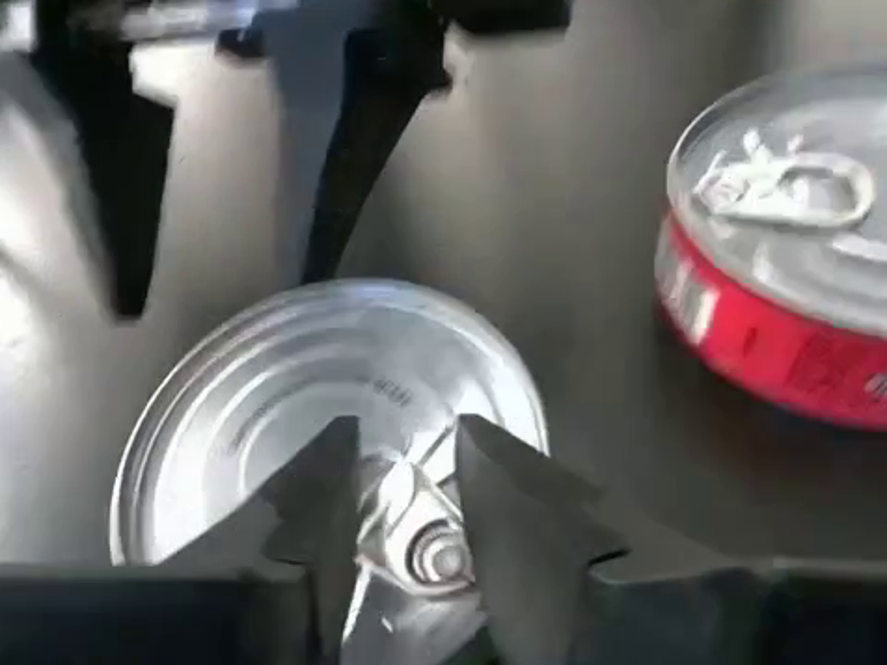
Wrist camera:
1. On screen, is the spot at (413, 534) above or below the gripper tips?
below
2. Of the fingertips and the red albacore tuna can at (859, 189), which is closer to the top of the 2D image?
the red albacore tuna can at (859, 189)
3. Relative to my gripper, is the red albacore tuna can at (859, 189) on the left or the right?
right
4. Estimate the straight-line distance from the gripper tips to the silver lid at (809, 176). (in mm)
93
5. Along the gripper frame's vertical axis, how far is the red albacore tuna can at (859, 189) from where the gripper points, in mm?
up by 44
